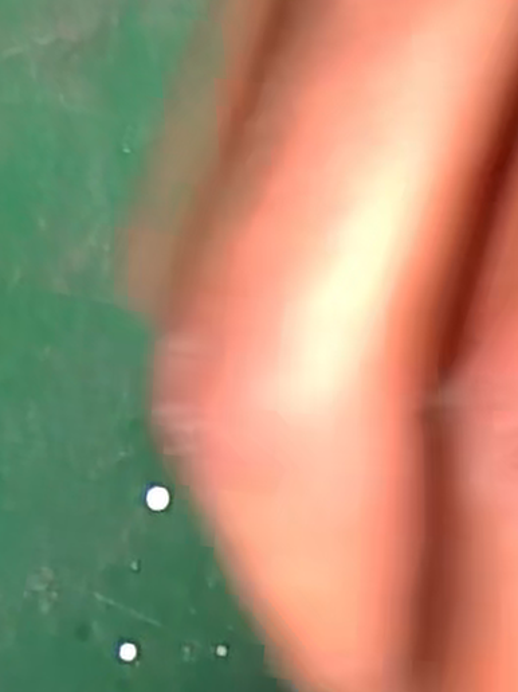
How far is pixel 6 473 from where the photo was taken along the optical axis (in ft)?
2.053

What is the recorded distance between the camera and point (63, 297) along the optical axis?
64.6 cm

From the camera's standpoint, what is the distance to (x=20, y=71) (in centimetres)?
68.4

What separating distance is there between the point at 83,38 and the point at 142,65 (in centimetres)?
4.4

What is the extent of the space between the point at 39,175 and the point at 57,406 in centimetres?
14.8

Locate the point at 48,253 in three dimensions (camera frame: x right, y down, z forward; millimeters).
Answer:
(-127, -58, 656)

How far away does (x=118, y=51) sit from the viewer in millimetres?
677

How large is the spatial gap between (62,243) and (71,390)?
9.1 centimetres

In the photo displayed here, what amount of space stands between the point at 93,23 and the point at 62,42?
0.92 inches

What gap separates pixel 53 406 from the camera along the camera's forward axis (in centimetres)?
63.0

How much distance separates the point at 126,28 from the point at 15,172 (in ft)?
0.385

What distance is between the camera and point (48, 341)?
642mm

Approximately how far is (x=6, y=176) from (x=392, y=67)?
24.66 inches

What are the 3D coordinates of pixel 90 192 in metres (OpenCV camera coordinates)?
(-0.104, -0.096, 0.660)

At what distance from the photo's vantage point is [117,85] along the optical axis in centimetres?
67.5

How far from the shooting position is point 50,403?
2.069 feet

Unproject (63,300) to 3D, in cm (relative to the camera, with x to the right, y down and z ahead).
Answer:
(-11.6, -2.9, 64.6)

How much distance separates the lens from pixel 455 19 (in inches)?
2.81
